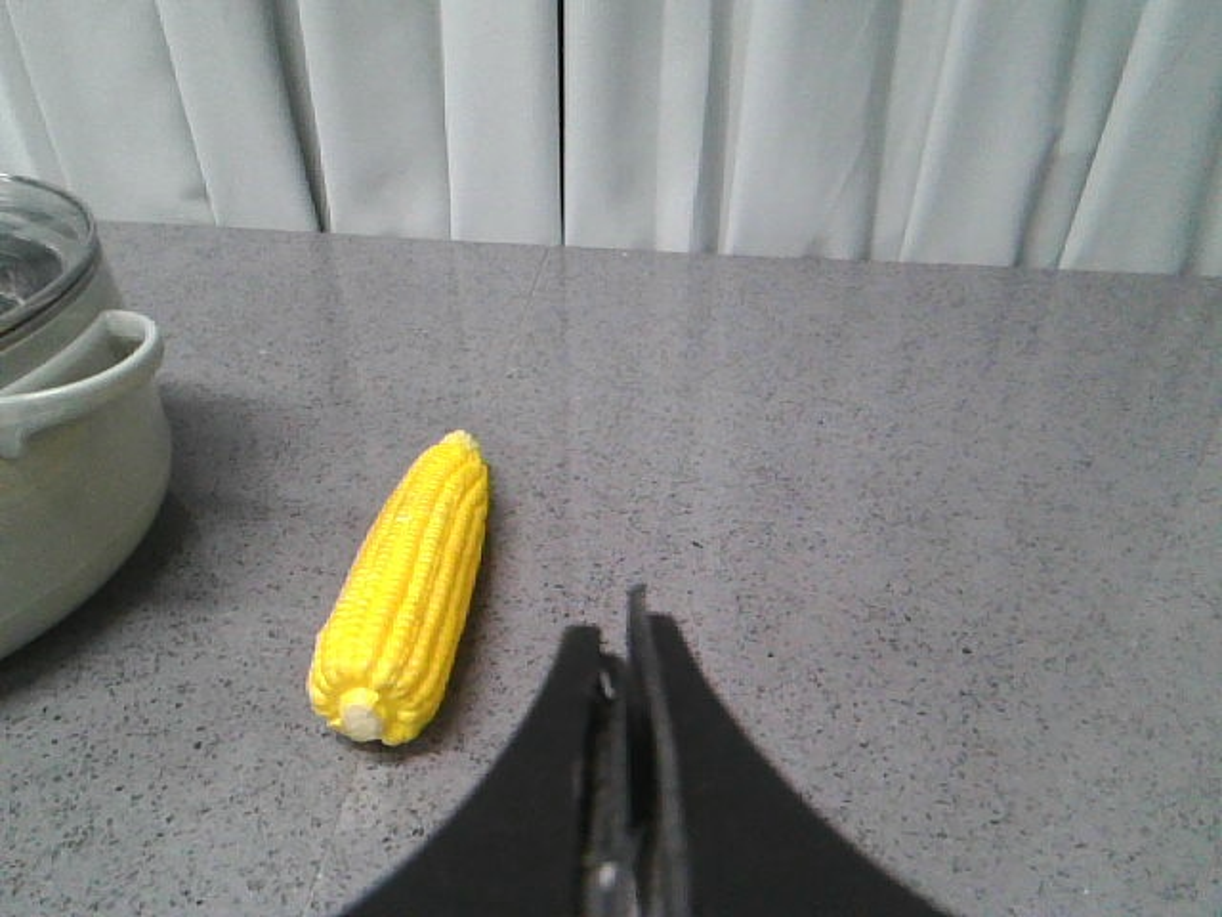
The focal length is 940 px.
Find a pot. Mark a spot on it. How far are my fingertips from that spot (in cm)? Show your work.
Where the fingertips would meet: pixel (629, 694), depth ≈ 11.7 cm
Pot: pixel (83, 419), depth ≈ 35.6 cm
Forward = object depth − fingertip depth = 35.6 − 11.7 = 23.9 cm
Right of the fingertips ≈ -19.9 cm
Down from the fingertips ≈ -3.8 cm
Distance = √(forward² + right² + down²) = √(23.9² + (-19.9)² + (-3.8)²) = 31.3 cm
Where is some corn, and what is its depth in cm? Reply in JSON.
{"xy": [388, 640], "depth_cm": 33.5}
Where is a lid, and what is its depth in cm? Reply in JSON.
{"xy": [48, 234], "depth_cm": 42.7}
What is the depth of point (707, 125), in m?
0.69
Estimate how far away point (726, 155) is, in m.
0.71
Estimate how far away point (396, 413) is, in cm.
54.5
